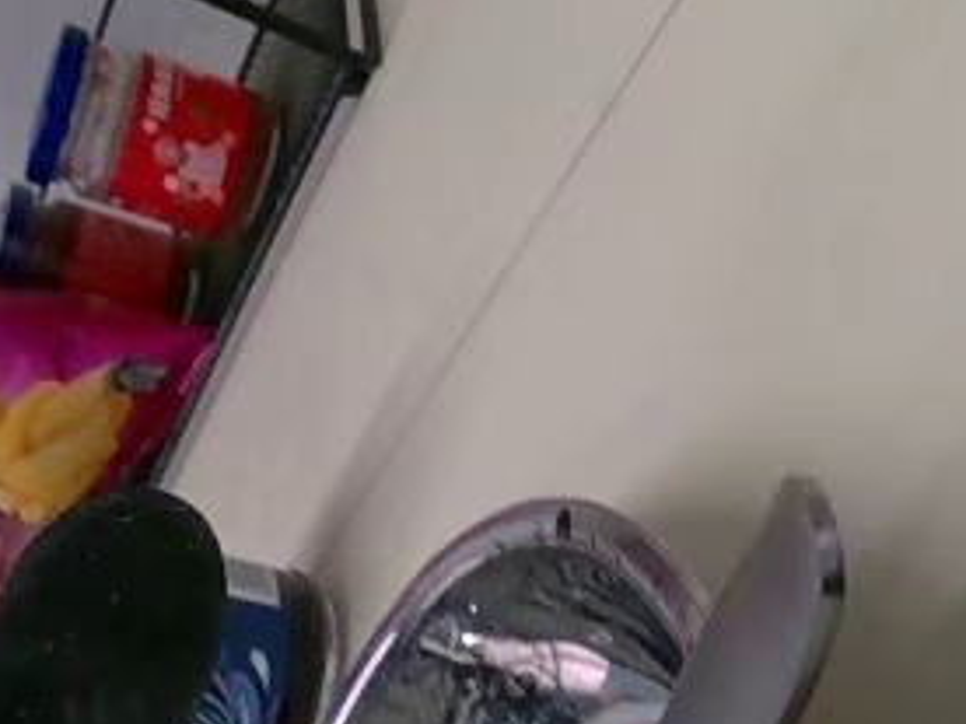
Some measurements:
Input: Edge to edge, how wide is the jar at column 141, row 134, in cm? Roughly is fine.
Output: 8
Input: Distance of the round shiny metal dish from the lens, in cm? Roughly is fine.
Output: 19
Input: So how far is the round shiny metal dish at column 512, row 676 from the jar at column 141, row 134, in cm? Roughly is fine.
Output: 36
